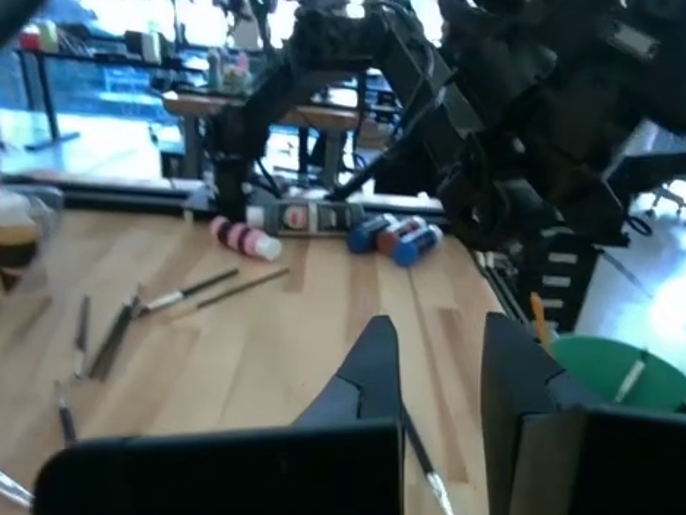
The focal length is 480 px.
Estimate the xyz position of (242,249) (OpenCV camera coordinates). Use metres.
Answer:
(-0.128, -0.010, 0.620)

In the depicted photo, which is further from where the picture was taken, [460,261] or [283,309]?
[460,261]

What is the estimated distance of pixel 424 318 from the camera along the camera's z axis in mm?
507

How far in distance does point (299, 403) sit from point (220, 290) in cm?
20.3

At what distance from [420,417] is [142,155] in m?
3.821

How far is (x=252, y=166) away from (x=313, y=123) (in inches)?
51.01

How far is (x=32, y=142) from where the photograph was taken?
3.900 metres

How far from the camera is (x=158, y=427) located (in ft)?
1.141

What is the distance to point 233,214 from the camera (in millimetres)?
722

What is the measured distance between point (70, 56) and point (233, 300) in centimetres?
414.9

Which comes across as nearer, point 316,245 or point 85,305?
point 85,305

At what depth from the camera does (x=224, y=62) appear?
230.7cm

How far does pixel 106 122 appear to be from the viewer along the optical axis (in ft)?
13.417

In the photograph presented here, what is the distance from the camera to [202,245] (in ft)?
2.121

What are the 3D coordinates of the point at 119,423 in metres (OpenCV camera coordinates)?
(-0.159, 0.119, 0.351)

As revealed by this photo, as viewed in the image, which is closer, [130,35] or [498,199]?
[498,199]

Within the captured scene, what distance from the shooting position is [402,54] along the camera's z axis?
383 mm

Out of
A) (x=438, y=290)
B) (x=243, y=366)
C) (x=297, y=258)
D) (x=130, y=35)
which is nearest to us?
(x=243, y=366)

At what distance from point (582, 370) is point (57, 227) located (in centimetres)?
67.0

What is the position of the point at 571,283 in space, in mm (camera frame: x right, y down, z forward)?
(379, 43, 756)

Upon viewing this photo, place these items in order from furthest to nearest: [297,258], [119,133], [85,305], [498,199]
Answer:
[119,133]
[297,258]
[85,305]
[498,199]

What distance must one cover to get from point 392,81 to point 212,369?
288mm

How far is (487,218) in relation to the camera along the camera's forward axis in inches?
12.58
